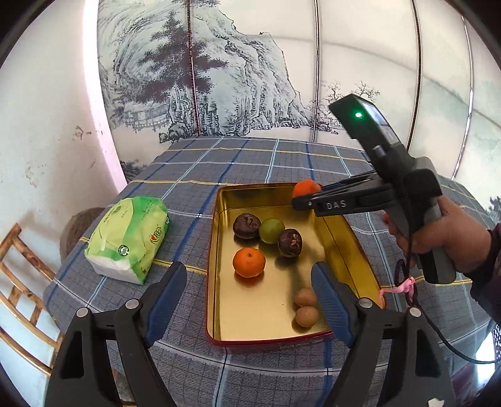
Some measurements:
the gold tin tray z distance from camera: 7.8 in
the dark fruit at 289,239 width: 1.3 in
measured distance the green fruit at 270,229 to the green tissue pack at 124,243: 7.8 in
